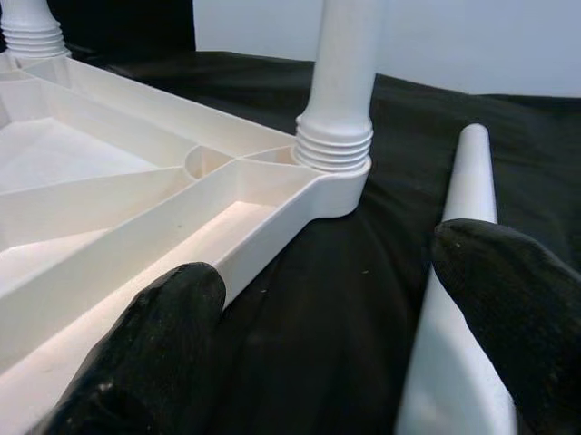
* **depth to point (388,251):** 0.219 meters
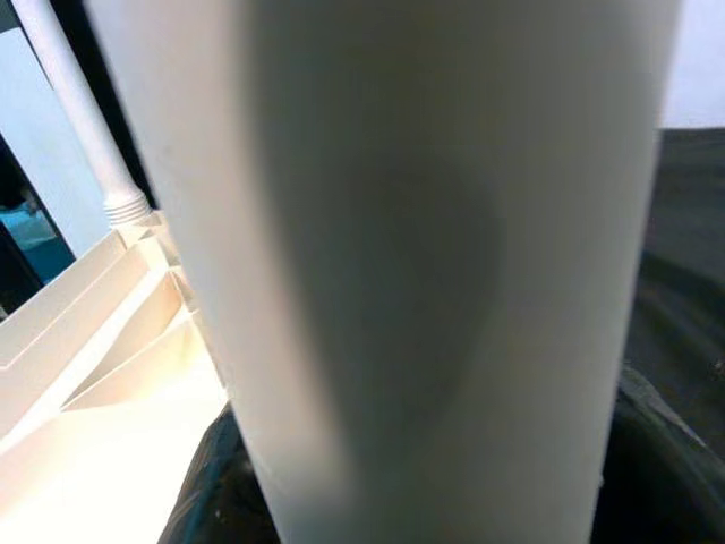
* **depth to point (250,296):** 0.052 meters
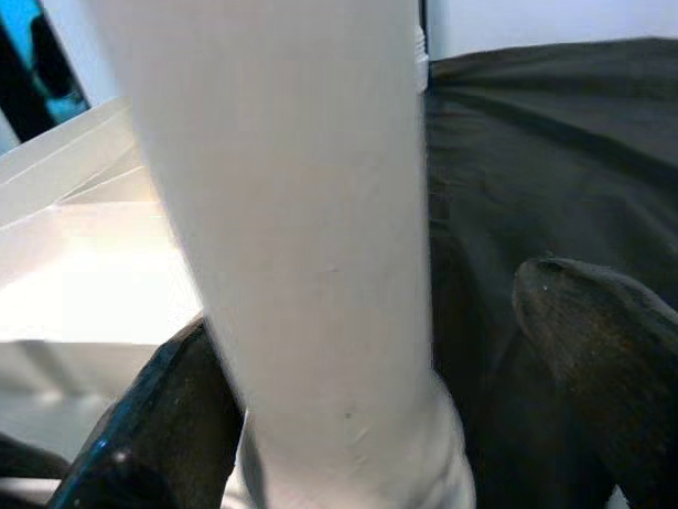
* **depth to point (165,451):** 0.063 meters
